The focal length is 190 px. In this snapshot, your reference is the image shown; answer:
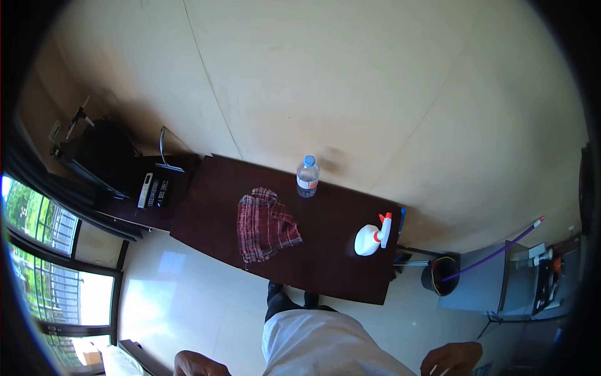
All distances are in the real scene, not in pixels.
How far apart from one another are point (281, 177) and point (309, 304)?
90.5 cm

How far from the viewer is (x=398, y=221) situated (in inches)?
27.22

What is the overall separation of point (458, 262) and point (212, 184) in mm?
1748

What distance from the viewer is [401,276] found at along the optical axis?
1.254m

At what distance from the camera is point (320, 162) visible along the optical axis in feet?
2.114

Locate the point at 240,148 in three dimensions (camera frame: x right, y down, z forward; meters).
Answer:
(-0.229, -0.168, 0.704)

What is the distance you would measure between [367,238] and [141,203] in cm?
102.8

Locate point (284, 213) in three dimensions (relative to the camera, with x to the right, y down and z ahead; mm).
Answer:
(-56, 76, 676)

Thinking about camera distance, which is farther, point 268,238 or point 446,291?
point 446,291

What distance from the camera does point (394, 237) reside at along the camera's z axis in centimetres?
67.2

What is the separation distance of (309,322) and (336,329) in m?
0.089

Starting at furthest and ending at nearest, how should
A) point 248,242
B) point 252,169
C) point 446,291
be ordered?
point 446,291 > point 252,169 > point 248,242

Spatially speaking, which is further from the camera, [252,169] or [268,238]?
[252,169]

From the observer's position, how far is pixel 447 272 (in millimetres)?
1079

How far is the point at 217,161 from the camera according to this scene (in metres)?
0.822

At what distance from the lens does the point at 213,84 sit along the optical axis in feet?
1.402

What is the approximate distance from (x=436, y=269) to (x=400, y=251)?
35.2 centimetres

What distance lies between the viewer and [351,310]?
1115 millimetres

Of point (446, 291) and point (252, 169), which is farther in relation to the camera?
point (446, 291)

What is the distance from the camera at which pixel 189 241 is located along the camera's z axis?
0.650 metres

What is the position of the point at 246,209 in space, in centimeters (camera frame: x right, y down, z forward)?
(-20.0, 6.6, 70.0)

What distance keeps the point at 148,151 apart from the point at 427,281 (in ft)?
7.214

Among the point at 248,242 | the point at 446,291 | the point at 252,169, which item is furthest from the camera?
the point at 446,291
